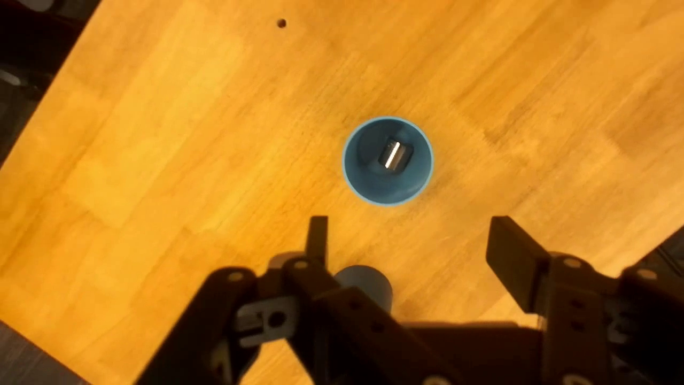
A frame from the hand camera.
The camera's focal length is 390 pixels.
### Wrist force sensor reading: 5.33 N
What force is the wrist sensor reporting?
The wrist sensor is reporting 5.33 N.

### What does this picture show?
A dark gripper is above a wooden table, with a blue cup on it holding a small dark object with a pale stripe.

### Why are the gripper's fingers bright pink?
They aren't pink; they're black.

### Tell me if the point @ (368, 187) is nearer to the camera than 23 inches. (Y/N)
Y.

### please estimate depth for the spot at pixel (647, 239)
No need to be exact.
Around 16 inches.

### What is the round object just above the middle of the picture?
It is a blue cup.

